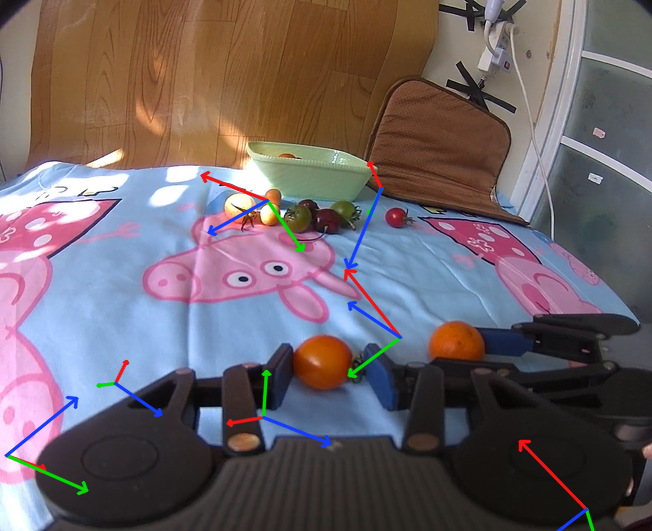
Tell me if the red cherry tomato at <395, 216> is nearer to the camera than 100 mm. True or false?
false
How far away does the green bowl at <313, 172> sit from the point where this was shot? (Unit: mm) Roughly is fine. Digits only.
360
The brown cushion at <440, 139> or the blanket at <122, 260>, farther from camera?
brown cushion
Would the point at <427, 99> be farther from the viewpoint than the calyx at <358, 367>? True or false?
true
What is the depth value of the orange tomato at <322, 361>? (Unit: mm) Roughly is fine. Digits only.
146
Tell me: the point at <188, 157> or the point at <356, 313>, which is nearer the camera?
point at <356, 313>
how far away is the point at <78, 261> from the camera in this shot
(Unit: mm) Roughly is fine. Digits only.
185
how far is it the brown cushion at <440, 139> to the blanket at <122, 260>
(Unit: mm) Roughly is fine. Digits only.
609
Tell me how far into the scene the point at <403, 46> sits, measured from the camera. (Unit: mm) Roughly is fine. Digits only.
423
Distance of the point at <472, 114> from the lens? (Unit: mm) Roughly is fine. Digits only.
548
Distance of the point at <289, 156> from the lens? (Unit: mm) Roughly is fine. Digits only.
439
